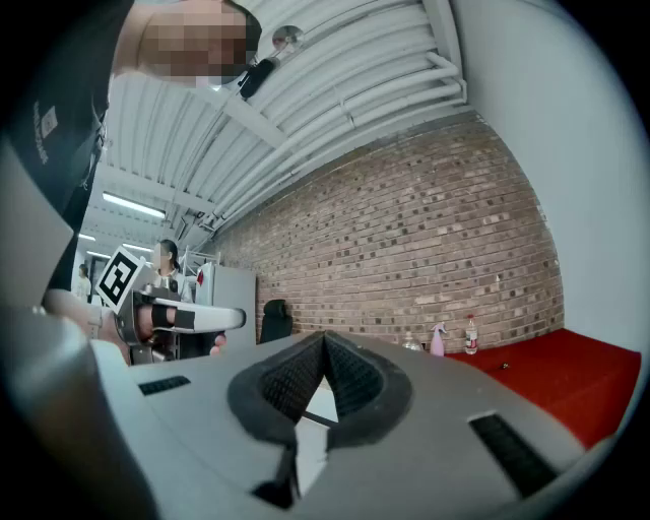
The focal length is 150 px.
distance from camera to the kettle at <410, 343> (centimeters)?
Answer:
56.0 cm from the camera.
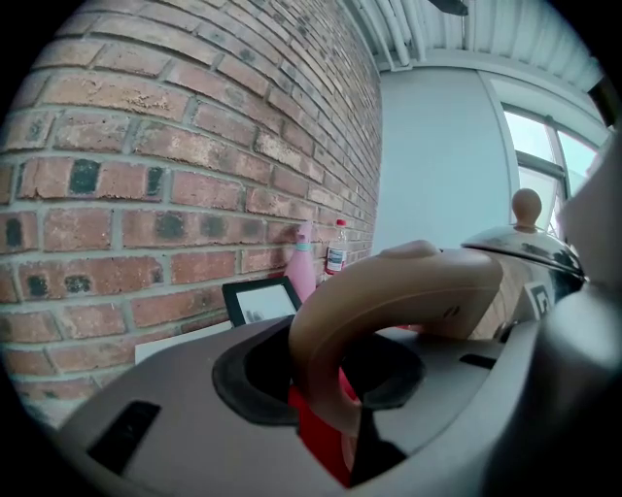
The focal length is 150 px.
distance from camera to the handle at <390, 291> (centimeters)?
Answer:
5.4 cm from the camera.
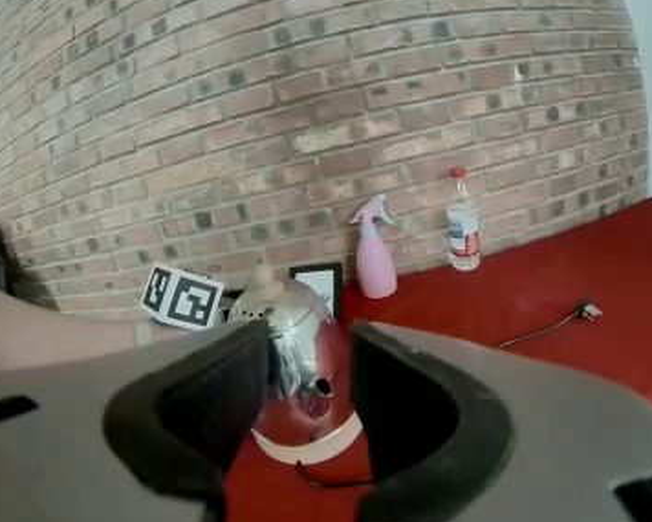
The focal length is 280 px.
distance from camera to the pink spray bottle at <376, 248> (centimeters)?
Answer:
56.9 cm from the camera.
